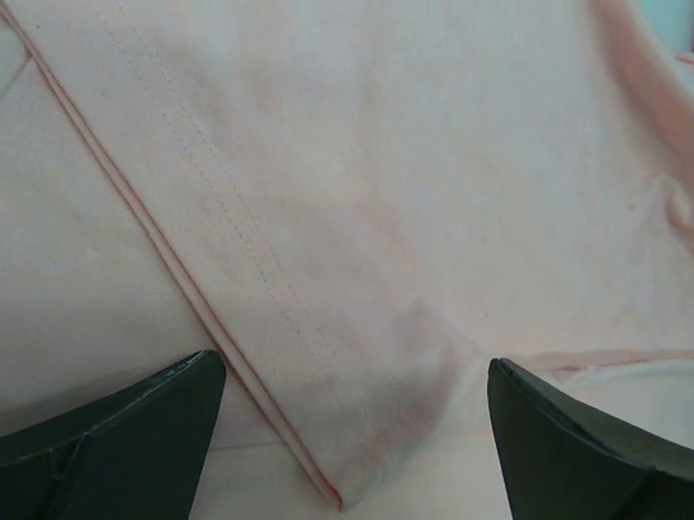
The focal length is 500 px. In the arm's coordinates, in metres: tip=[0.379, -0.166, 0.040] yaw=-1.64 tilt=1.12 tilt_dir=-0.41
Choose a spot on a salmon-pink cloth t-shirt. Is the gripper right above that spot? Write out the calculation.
Salmon-pink cloth t-shirt: at (368, 199)
Where the gripper would land: (313, 368)
Error right in the image ≈ 0.021 m
Error up in the image ≈ 0.064 m
Image right, in the arm's axes = (cos(yaw), sin(yaw)) = (cos(-1.64), sin(-1.64)) = (-0.069, -0.998)
Image up, in the arm's axes = (-sin(yaw), cos(yaw)) = (0.998, -0.069)
Move = error right · image right + error up · image up = 0.021 · (-0.069, -0.998) + 0.064 · (0.998, -0.069) = (0.062, -0.025) m
Goal = tip + move = (0.379, -0.166) + (0.062, -0.025) = (0.441, -0.191) m
Distance to move = √(0.062² + (-0.025)²) = 0.067 m
Lined up (within 0.02 m)? 0.067 ≥ 0.02, so no
